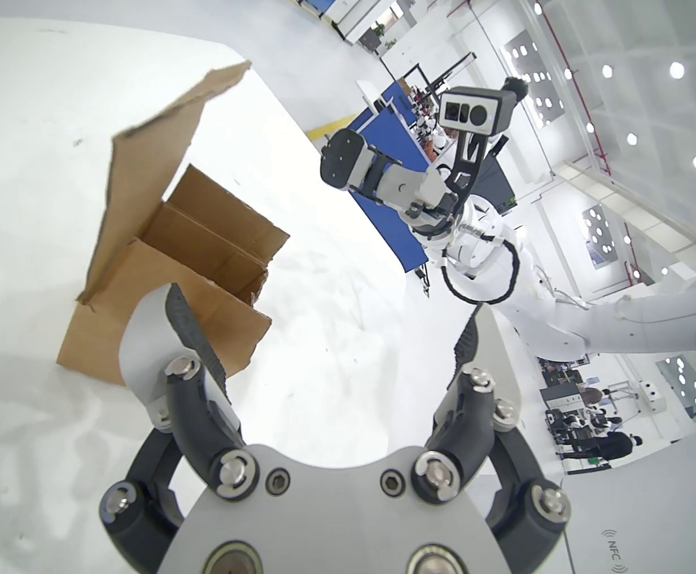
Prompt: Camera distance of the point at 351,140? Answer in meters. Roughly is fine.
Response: Roughly 0.28 m from the viewpoint.

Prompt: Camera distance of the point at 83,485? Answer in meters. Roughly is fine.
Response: Roughly 0.12 m from the viewpoint.

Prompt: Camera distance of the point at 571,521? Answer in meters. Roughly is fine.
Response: Roughly 0.27 m from the viewpoint.

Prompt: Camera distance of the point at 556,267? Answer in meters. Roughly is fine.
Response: Roughly 5.84 m from the viewpoint.

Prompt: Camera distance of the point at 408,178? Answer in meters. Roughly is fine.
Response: Roughly 0.28 m from the viewpoint.

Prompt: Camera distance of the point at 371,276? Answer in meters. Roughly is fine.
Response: Roughly 0.52 m from the viewpoint.

